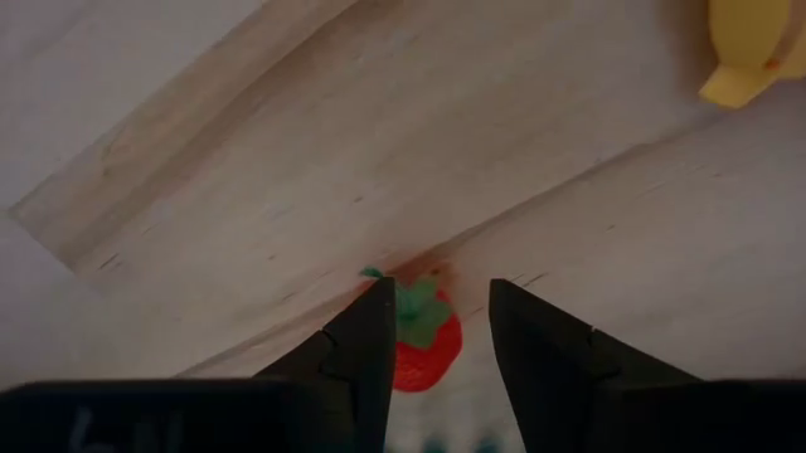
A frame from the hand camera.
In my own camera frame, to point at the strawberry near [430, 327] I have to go down.
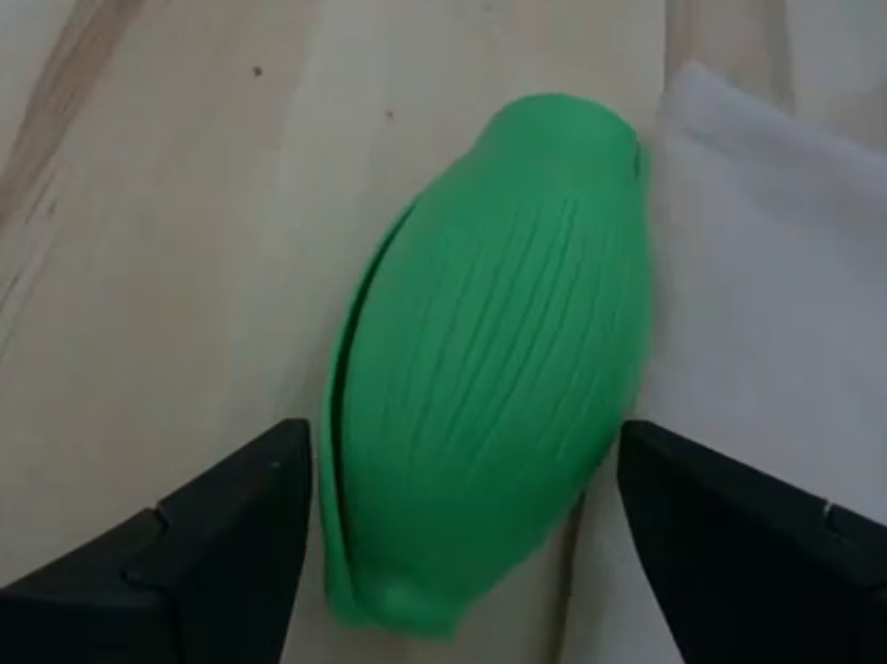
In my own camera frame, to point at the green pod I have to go up.
